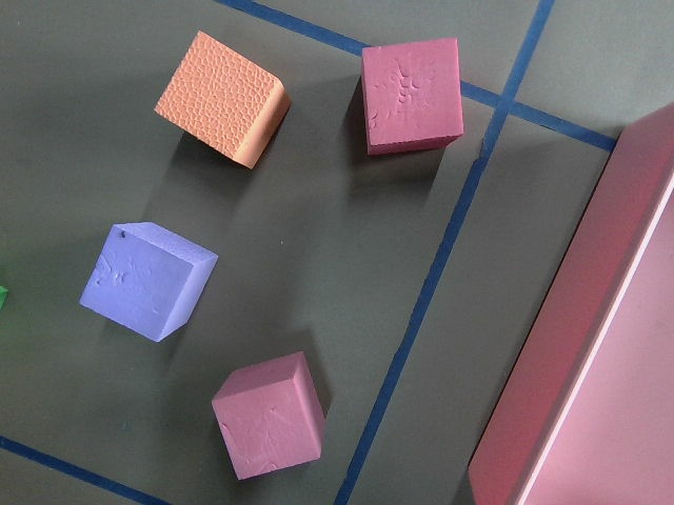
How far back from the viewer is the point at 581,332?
292mm

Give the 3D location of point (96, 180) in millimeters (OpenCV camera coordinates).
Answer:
(-188, -55, 378)

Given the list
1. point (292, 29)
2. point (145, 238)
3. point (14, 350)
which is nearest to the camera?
point (145, 238)

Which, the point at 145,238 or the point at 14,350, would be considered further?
the point at 14,350

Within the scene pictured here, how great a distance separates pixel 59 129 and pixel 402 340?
0.312 m

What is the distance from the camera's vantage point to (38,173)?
38.0cm

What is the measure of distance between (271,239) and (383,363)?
0.131m

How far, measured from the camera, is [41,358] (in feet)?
1.284

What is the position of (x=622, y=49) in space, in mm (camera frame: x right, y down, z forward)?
(209, -148, 357)

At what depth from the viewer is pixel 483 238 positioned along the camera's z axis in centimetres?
37.1

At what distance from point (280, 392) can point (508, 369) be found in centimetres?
17.8

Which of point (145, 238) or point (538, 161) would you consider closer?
point (145, 238)

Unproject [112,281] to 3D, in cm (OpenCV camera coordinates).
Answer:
(-15.1, 2.0, 32.5)

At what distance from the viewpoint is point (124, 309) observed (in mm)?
326

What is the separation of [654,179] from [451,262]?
0.467 ft

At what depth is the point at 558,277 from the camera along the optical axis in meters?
0.364

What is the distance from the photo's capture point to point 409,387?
0.382 metres

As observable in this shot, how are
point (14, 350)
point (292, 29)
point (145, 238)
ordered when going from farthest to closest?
point (14, 350)
point (292, 29)
point (145, 238)

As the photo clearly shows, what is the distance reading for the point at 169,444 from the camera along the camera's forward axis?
39.3 cm

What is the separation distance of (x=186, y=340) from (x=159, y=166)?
0.451 ft

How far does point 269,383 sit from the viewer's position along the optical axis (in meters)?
0.331

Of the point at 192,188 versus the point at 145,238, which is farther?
the point at 192,188

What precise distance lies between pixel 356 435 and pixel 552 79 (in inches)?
12.22
